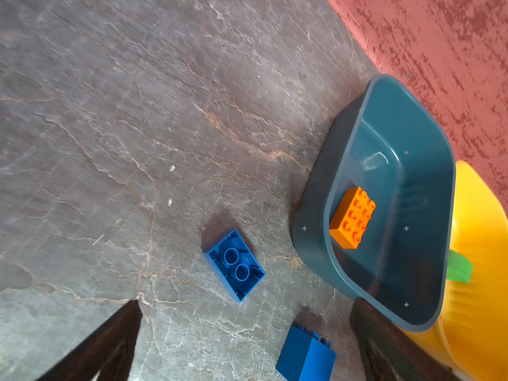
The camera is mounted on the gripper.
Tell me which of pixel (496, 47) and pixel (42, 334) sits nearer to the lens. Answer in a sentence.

I'd say pixel (42, 334).

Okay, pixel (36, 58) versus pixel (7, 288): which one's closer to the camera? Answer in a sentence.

Pixel (7, 288) is closer to the camera.

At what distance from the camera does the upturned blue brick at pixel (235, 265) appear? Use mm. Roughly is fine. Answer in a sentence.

That's 184 millimeters.

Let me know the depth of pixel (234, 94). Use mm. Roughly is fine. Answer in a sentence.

I'd estimate 238 millimeters.

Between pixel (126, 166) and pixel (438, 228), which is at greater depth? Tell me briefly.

Pixel (438, 228).

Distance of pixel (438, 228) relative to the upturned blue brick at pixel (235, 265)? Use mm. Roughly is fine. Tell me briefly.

Just about 243 millimeters.

